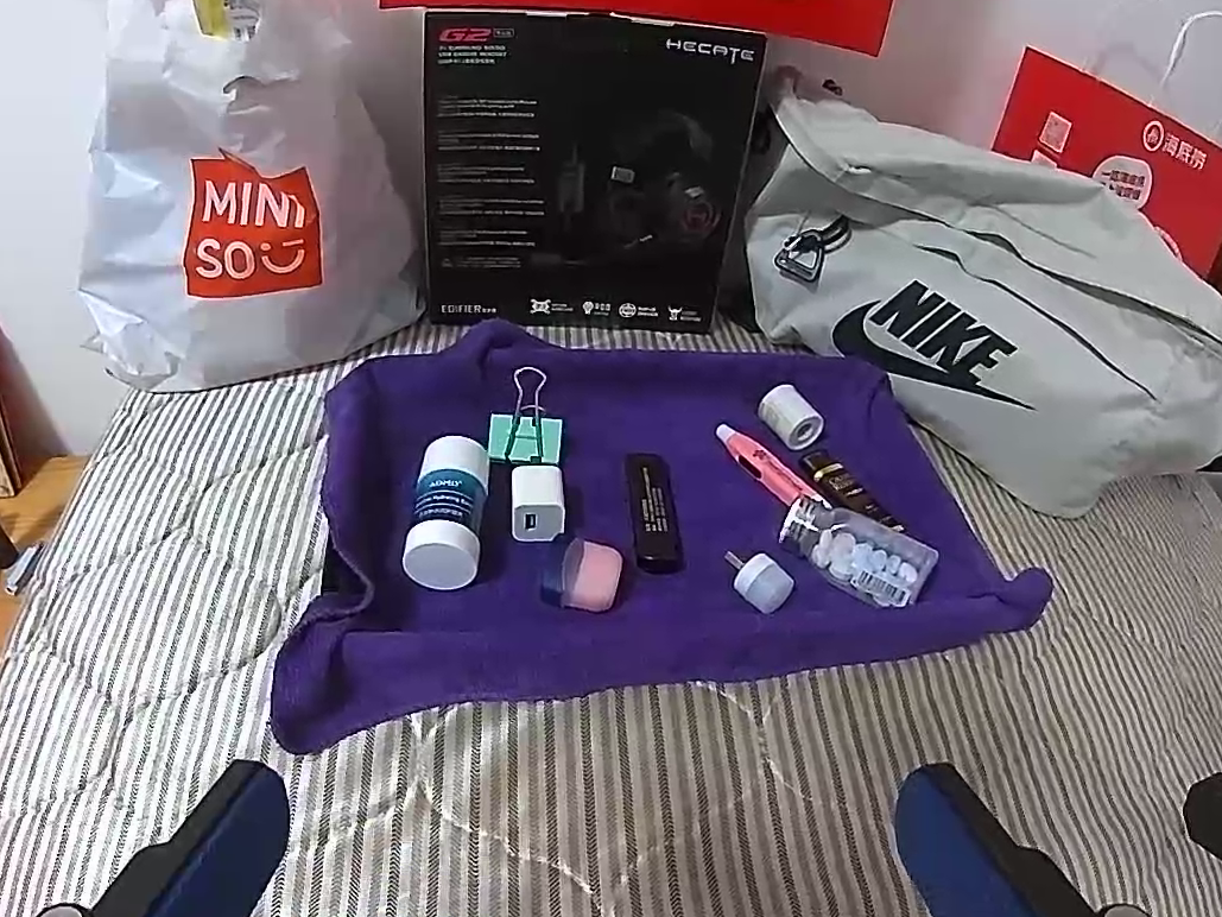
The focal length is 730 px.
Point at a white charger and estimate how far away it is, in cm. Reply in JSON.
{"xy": [539, 503], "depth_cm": 35.8}
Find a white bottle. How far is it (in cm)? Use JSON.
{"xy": [447, 508], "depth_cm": 34.0}
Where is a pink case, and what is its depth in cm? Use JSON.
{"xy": [587, 574], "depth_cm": 34.2}
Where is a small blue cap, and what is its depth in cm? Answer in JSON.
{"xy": [761, 580], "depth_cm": 34.5}
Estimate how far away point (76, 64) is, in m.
0.37
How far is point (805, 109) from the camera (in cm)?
40.3
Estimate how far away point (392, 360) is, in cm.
41.9
